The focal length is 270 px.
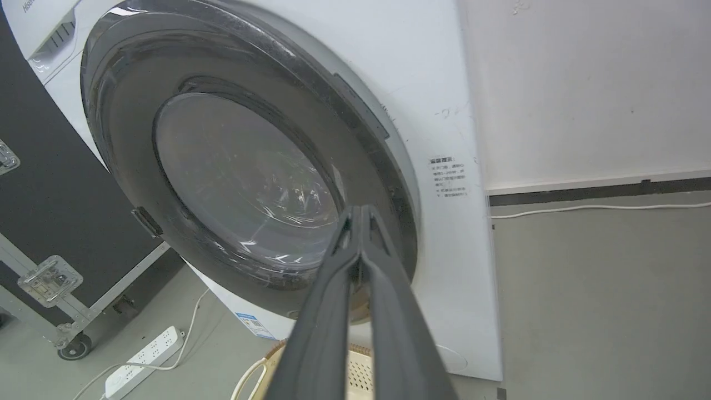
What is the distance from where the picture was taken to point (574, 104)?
651 mm

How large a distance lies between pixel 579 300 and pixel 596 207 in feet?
1.053

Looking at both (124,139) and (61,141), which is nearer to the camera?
(124,139)

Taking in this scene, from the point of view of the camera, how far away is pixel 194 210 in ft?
1.556

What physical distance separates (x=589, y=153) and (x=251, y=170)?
0.827m

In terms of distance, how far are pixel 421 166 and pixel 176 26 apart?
0.815 feet

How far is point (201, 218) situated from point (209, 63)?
31.8cm

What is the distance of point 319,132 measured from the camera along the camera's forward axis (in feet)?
0.782

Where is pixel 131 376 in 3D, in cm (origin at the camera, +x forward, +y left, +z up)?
(78.7, 67.1, -53.9)

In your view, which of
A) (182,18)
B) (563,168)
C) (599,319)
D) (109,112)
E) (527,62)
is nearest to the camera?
(182,18)

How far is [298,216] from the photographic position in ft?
1.422

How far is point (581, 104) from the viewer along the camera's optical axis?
645mm

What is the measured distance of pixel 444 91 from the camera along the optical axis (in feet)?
0.726

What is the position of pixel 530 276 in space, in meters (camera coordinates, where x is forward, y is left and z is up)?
(0.655, -0.425, -0.192)

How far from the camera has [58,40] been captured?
0.342m

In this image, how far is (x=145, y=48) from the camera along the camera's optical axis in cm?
25.4

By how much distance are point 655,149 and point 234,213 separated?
3.219 ft

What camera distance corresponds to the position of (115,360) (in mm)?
914

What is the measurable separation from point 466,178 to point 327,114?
0.143m

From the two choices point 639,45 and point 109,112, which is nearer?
point 109,112

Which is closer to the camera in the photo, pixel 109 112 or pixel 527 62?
pixel 109 112

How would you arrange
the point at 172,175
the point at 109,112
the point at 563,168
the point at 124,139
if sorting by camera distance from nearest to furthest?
the point at 109,112, the point at 124,139, the point at 172,175, the point at 563,168

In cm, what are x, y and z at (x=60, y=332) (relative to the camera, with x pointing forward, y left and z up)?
(83.9, 96.8, -44.4)
